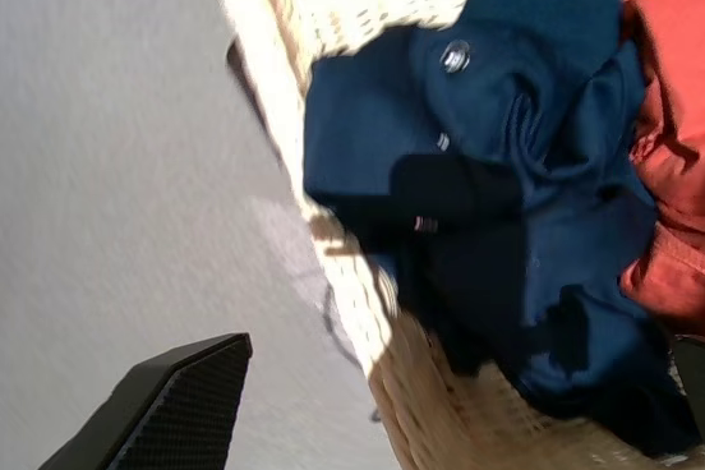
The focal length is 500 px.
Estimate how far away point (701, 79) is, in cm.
20.1
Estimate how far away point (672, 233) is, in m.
0.221
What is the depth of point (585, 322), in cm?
21.9
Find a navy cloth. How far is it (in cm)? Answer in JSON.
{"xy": [483, 179], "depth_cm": 18.2}
